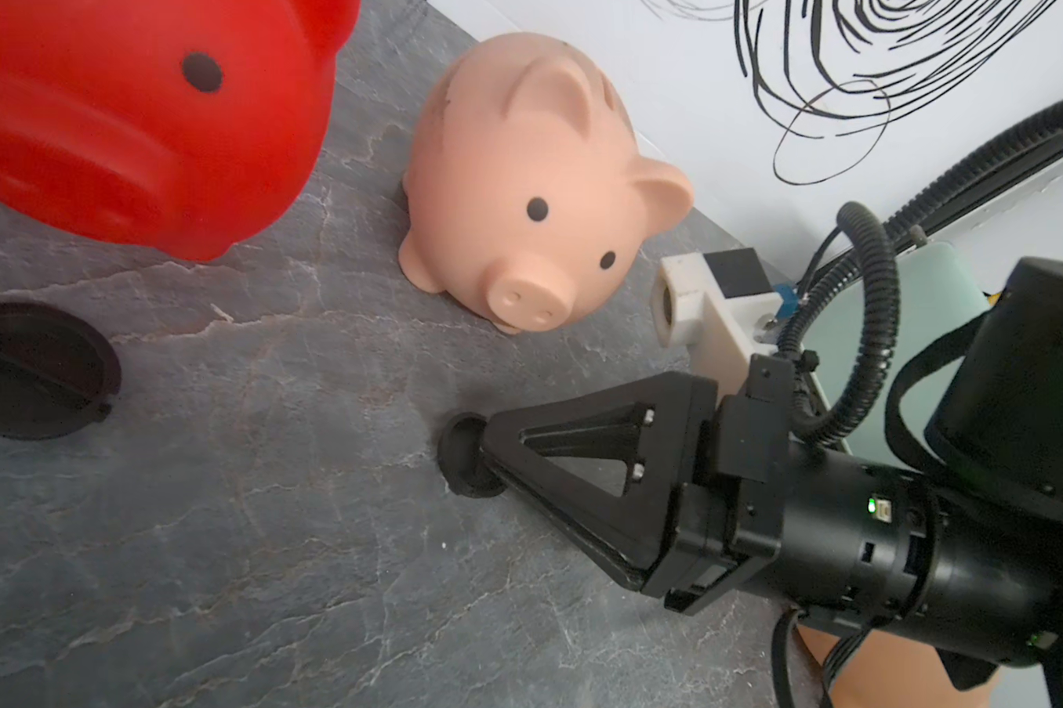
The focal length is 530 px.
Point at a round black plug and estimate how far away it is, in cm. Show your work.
Pixel: (22, 371)
Endpoints: (5, 437), (37, 303)
Apparent size = sqrt((37 - 5)^2 + (437 - 303)^2) = 138 px
Actual size ≈ 3.5 cm
Depth = focal length * actual size / apparent size = 530 * 3.5 / 138 = 13.4 cm
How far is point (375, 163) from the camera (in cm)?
25.5
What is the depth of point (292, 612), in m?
0.158
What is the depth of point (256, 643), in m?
0.150
